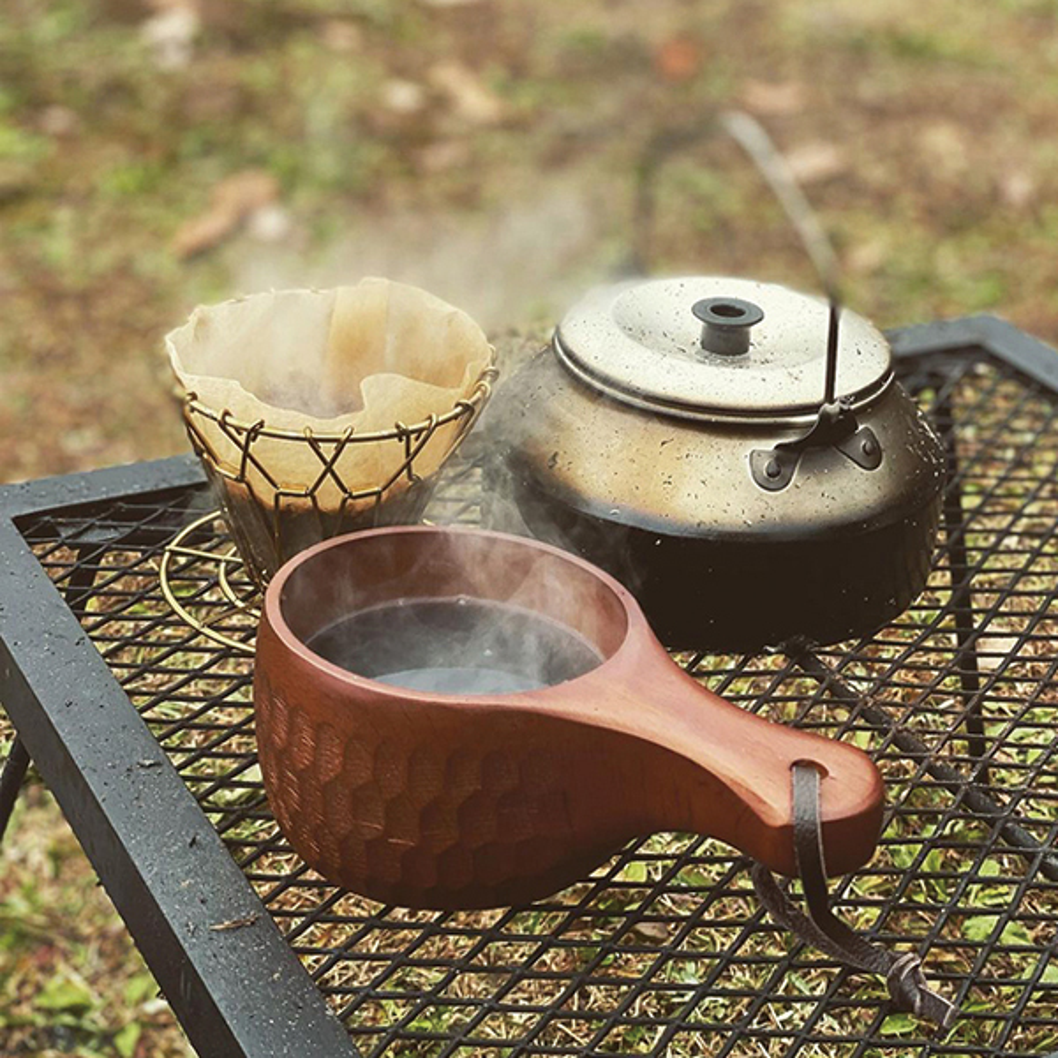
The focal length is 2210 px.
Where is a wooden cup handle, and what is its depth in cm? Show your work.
Position in the image: (741, 771)
Edges: (610, 693), (875, 845)
Size in the image = √((875 - 610)² + (845 - 693)²) = 305 px
Physical size ≈ 7.8 cm
Distance = focal length · physical size / size in the image = 2210 · 7.8 / 305 = 56.5 cm
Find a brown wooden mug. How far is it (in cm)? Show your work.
Position in the image: (514, 748)
Edges: (254, 690), (879, 806)
Size in the image = √((879 - 254)² + (806 - 690)²) = 636 px
Physical size ≈ 16.7 cm
Distance = focal length · physical size / size in the image = 2210 · 16.7 / 636 = 58.0 cm
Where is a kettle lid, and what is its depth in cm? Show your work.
Position in the image: (720, 348)
Edges: (554, 337), (889, 362)
Size in the image = √((889 - 554)² + (362 - 337)²) = 336 px
Physical size ≈ 10.5 cm
Distance = focal length · physical size / size in the image = 2210 · 10.5 / 336 = 69.1 cm
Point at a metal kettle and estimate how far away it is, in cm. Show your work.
Position in the image: (725, 461)
Edges: (514, 376), (933, 542)
Size in the image = √((933 - 514)² + (542 - 376)²) = 451 px
Physical size ≈ 13.8 cm
Distance = focal length · physical size / size in the image = 2210 · 13.8 / 451 = 67.6 cm
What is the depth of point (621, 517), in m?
0.671
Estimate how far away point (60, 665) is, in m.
0.689
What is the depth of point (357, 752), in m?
0.580
